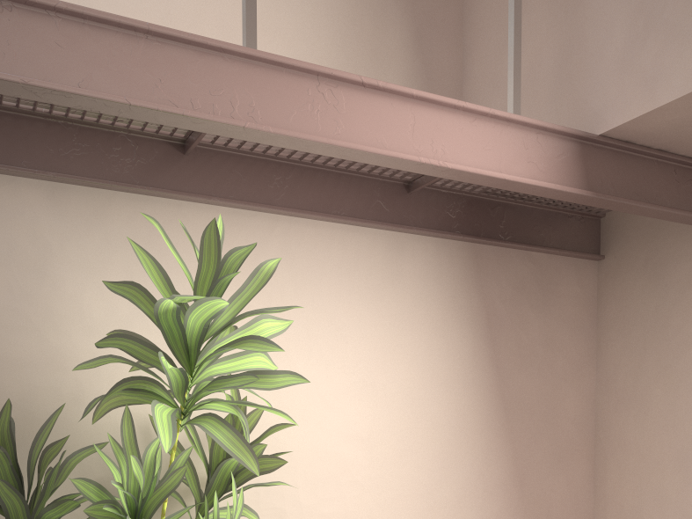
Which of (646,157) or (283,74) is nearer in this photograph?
(283,74)

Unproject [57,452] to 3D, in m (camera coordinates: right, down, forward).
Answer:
(-0.85, 0.56, 2.36)

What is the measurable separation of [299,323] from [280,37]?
1.06 metres

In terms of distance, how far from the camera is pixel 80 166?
2794 mm

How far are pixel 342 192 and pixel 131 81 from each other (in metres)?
1.13

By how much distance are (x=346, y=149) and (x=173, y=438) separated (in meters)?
0.95

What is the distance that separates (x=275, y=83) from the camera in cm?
236

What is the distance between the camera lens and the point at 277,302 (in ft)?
9.85

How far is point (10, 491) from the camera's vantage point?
202 centimetres

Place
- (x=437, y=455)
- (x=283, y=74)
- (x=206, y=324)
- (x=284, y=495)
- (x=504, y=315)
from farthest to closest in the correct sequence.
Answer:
(x=504, y=315) → (x=437, y=455) → (x=284, y=495) → (x=283, y=74) → (x=206, y=324)

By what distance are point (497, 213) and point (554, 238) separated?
316 millimetres

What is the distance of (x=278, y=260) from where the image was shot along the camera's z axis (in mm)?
2367

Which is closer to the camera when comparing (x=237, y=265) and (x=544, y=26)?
(x=237, y=265)

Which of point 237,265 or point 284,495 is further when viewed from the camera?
point 284,495

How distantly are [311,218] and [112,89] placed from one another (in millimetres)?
1071

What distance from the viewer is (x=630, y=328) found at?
3.45 m

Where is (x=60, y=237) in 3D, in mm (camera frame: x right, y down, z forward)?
(-905, -56, 2732)

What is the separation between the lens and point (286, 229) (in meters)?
3.07

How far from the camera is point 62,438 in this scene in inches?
93.2

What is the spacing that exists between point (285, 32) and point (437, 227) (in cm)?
90

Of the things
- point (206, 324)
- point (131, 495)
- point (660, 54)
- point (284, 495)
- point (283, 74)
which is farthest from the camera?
point (284, 495)

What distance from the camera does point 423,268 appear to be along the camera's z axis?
330 centimetres

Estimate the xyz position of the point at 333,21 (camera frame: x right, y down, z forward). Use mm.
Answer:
(-36, -875, 3433)
